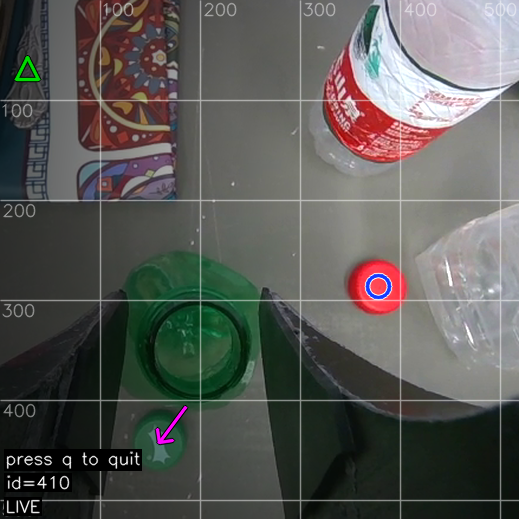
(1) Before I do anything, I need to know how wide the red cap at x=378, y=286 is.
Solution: About 3.4cm.
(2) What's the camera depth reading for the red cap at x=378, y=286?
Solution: About 26.8cm.
